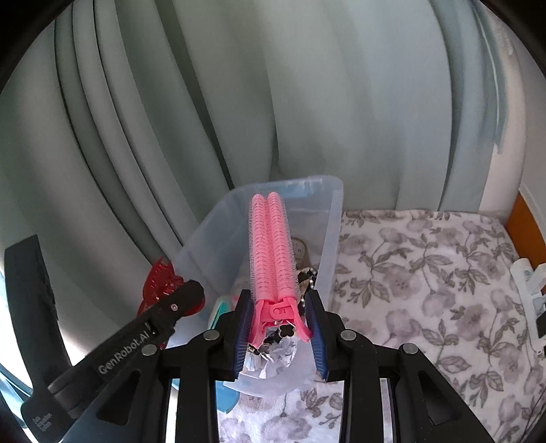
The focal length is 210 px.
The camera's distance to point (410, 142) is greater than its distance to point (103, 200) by 9 centimetres.
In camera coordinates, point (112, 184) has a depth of 23 centimetres.
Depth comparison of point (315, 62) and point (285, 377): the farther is point (315, 62).
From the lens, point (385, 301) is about 29 centimetres away.
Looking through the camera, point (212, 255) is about 33 centimetres away.
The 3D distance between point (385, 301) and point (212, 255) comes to 29 centimetres.
